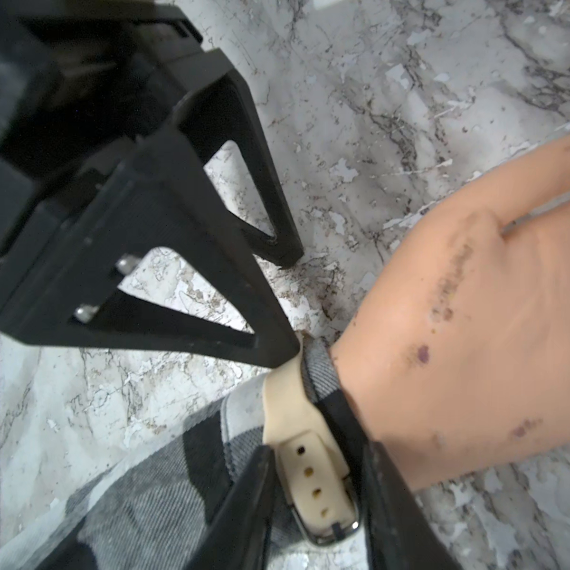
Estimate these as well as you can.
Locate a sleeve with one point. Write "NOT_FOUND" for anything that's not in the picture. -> 148,493
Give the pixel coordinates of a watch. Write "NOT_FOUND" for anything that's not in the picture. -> 307,474
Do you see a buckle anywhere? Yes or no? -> Yes
